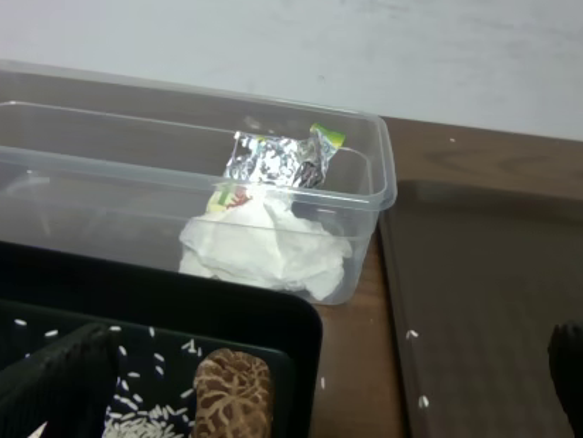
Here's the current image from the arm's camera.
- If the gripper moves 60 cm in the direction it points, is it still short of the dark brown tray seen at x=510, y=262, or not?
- No.
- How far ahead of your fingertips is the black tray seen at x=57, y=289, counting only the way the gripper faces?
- 0.149 m.
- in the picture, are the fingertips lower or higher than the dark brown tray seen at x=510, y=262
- Lower.
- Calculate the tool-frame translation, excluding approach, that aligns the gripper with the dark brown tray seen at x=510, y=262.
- Right 0.149 m, then down 0.161 m.
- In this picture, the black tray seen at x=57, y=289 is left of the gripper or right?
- Left.
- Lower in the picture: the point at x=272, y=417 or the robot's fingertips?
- The point at x=272, y=417.
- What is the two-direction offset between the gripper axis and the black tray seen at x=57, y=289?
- Left 0.169 m, then down 0.108 m.
